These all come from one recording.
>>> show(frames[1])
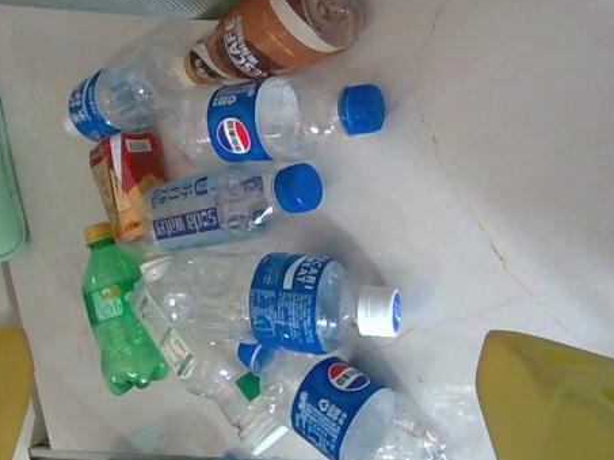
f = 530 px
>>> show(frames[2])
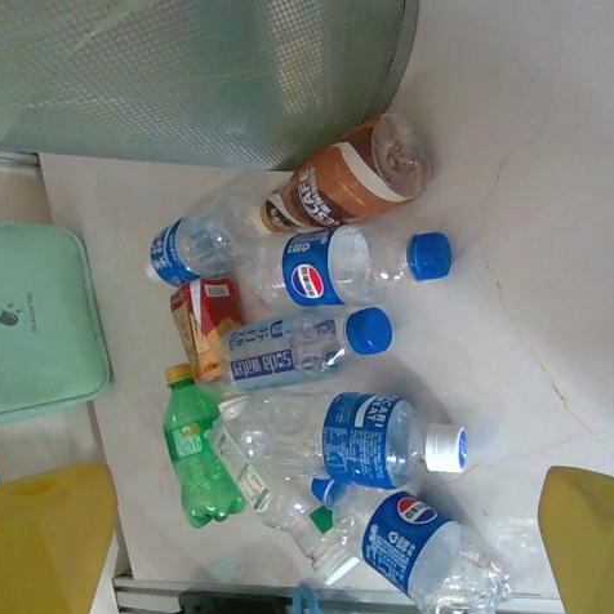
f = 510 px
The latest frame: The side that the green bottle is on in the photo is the left.
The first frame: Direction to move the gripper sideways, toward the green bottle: left.
